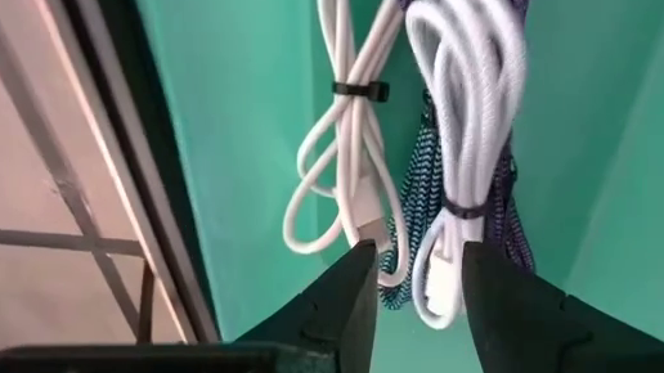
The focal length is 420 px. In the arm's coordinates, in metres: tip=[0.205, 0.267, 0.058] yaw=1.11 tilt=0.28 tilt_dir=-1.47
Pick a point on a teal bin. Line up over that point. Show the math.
Teal bin: at (653, 135)
Where the gripper would land: (430, 223)
Offset right in the picture ≈ 0.063 m
Offset up in the picture ≈ 0.021 m
Picture right, in the arm's axes = (cos(yaw), sin(yaw)) = (cos(1.11), sin(1.11)) = (0.445, 0.896)
Picture up, in the arm's axes = (-sin(yaw), cos(yaw)) = (-0.896, 0.445)
Move = offset right × picture right + offset up × picture up = 0.063 × (0.445, 0.896) + 0.021 × (-0.896, 0.445) = (0.009, 0.066) m
Target = tip + move = (0.205, 0.267) + (0.009, 0.066) = (0.214, 0.333) m
Distance to move = √(0.009² + 0.066²) = 0.067 m
Already lined up (within 0.02 m)? 0.067 ≥ 0.02, so no
